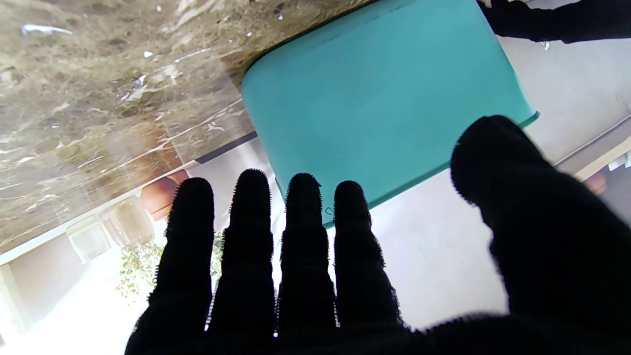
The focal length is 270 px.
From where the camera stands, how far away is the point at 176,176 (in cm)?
54.3

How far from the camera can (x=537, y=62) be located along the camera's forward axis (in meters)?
0.675

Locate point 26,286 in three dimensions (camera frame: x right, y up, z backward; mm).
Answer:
(-565, -223, -531)

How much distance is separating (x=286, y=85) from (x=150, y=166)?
0.277 metres

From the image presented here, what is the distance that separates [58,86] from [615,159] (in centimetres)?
109.9

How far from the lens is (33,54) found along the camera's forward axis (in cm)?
11.4

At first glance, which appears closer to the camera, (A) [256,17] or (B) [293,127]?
(A) [256,17]

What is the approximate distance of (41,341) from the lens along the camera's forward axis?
0.533 m

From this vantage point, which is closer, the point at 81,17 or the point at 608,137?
the point at 81,17

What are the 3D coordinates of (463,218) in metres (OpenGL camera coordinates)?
(0.377, -0.100, -0.643)

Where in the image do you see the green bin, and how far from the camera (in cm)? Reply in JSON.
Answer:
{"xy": [374, 103], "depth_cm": 21.5}

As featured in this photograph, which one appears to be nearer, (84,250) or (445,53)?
(445,53)

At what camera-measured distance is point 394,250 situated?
2.051ft

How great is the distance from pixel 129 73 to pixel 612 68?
1.098 meters

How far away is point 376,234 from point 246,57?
1.688ft

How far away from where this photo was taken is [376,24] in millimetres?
218

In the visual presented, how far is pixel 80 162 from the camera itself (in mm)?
249

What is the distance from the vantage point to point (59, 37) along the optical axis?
0.112 meters
